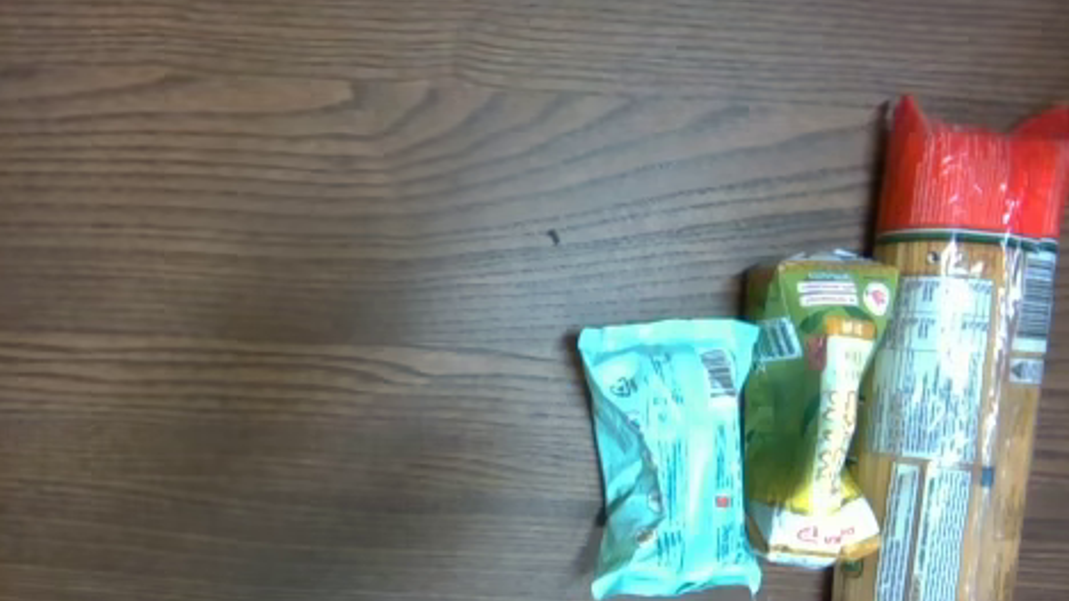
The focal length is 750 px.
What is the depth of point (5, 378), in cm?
35.2
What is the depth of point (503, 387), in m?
0.357
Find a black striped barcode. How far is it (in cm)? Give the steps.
Location: (1033, 330)
Edge pixels: (1032, 340), (1043, 251)
Size in the image = sqrt((1043 - 1032)**2 + (340 - 251)**2) = 90 px
Physical size ~ 3.9 cm
Depth = focal length * physical size / size in the image = 750 * 3.9 / 90 = 32.5 cm
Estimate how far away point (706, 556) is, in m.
0.329
